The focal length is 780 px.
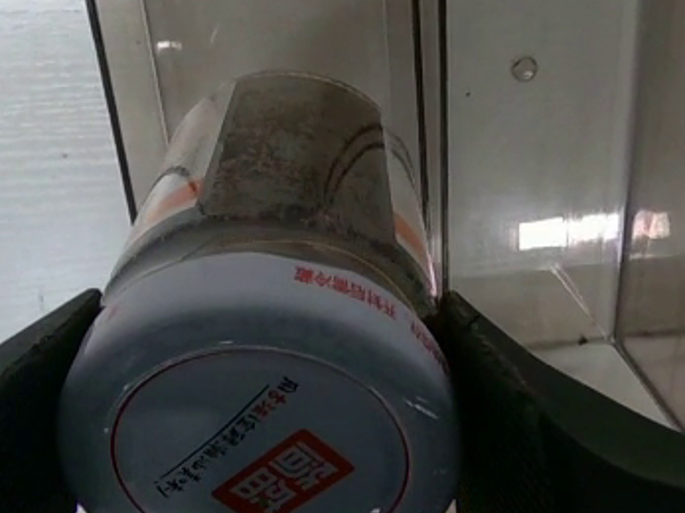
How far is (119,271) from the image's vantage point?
4.83 inches

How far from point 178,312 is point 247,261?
0.012m

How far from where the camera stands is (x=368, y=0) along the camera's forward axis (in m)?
0.239

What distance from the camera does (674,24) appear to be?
252 mm

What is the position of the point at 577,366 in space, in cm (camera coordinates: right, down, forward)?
(9.0, 4.2, 30.5)

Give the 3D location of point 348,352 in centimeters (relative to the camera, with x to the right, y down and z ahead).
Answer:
(0.1, 1.3, 10.4)

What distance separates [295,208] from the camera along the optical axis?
4.83 inches

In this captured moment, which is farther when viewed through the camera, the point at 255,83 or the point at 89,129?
the point at 89,129

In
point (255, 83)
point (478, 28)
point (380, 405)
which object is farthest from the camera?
point (478, 28)

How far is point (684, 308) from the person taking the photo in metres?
0.302

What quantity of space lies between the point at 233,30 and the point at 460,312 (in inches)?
5.69

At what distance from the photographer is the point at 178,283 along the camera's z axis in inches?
4.17

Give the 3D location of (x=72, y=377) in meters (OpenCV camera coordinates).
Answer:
(-0.039, 0.017, 0.110)

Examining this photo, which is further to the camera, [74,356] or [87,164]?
[87,164]

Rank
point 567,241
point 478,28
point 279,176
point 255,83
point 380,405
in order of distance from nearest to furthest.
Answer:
point 380,405 < point 279,176 < point 255,83 < point 478,28 < point 567,241

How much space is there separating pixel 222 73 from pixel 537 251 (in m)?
0.129

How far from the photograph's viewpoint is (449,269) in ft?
0.935

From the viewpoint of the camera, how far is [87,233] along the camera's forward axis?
26.5 centimetres

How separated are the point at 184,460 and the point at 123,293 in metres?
0.026

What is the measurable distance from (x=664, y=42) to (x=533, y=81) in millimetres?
44

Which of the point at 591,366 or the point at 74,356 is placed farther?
the point at 591,366

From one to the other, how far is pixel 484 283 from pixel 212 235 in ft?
0.618

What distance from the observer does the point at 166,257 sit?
11.4 centimetres
